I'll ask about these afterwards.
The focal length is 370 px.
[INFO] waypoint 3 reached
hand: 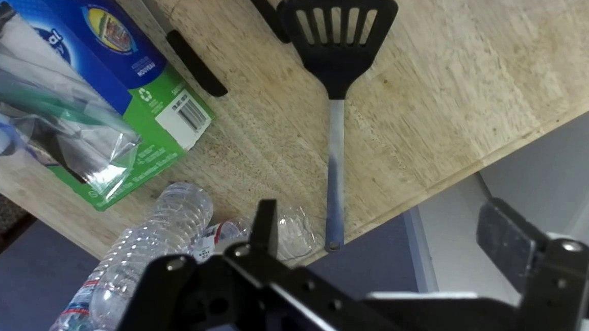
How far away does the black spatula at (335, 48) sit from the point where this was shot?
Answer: About 0.322 m.
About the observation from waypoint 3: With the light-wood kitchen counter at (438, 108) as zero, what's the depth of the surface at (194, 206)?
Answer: About 0.067 m.
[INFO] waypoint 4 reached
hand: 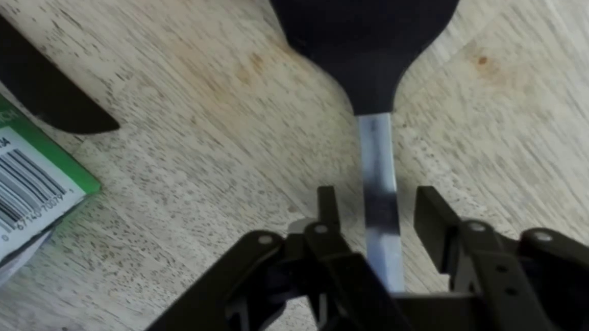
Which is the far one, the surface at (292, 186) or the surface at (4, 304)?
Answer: The surface at (4, 304).
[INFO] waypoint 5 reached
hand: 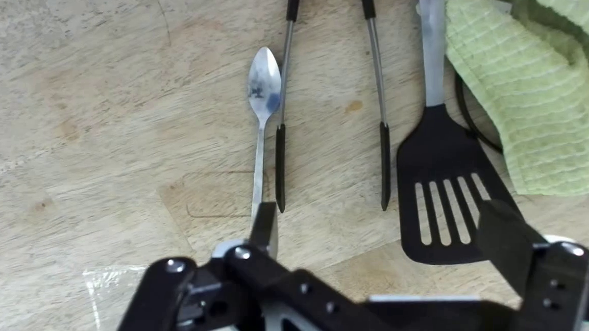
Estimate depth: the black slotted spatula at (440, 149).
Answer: About 0.278 m.
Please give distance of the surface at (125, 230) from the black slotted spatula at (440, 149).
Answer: About 0.268 m.
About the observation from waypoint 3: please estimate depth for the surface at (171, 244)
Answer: About 0.376 m.
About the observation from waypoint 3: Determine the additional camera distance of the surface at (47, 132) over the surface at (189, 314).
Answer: About 0.236 m.
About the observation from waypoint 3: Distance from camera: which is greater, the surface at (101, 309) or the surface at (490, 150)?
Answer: The surface at (490, 150).
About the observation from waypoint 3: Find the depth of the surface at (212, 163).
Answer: About 0.428 m.
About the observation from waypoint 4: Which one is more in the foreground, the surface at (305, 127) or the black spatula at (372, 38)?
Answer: The black spatula at (372, 38).
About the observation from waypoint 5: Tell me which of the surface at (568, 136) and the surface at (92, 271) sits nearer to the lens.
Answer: The surface at (568, 136).
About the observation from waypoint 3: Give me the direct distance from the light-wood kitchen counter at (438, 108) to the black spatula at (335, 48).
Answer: About 0.118 m.
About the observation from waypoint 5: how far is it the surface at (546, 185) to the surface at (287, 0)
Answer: About 0.235 m.
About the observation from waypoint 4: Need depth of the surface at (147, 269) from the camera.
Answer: About 0.199 m.
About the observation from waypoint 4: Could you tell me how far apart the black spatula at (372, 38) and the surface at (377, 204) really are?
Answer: About 0.066 m.
